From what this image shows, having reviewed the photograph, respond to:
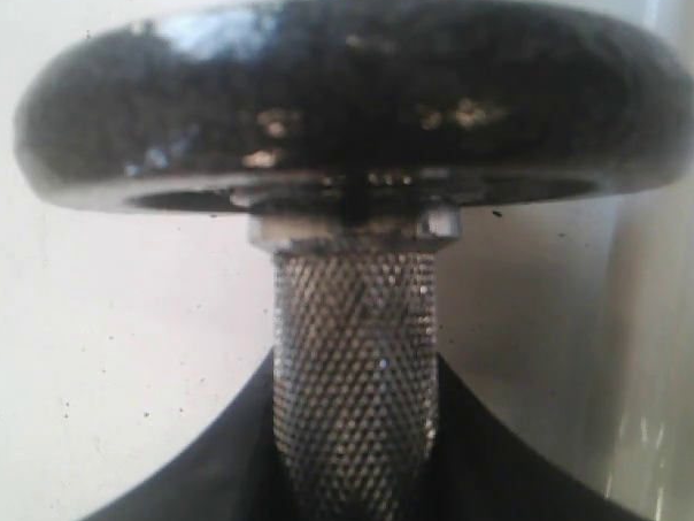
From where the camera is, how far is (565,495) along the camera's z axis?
0.068 m

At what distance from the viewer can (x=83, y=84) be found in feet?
0.187

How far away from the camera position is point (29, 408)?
16.8 centimetres

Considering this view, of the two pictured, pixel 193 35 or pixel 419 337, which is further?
pixel 419 337

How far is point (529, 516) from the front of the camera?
0.206 feet

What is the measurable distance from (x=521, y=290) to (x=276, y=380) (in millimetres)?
70

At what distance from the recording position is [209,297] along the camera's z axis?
0.492 ft

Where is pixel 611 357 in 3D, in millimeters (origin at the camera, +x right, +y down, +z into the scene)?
(58, 21, 126)

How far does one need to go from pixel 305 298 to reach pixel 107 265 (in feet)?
0.343

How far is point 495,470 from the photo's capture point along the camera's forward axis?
7.3 centimetres

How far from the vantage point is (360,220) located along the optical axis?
7.1cm

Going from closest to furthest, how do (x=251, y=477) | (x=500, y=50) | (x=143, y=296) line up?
(x=500, y=50)
(x=251, y=477)
(x=143, y=296)

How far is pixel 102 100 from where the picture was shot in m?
0.055

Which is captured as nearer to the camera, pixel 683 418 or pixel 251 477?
pixel 251 477

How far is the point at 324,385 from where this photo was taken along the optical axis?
0.248ft

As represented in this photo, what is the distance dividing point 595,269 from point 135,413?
0.123 metres

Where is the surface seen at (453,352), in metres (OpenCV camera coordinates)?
(0.025, 0.022, 0.135)

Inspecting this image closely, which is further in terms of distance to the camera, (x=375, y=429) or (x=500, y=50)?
(x=375, y=429)

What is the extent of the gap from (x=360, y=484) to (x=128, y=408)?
10.2cm

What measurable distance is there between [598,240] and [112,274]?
0.126 meters

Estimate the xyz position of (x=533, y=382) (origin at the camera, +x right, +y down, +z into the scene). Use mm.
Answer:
(42, 27, 130)

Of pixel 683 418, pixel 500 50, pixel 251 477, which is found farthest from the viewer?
pixel 683 418

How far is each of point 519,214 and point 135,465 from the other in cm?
12.0
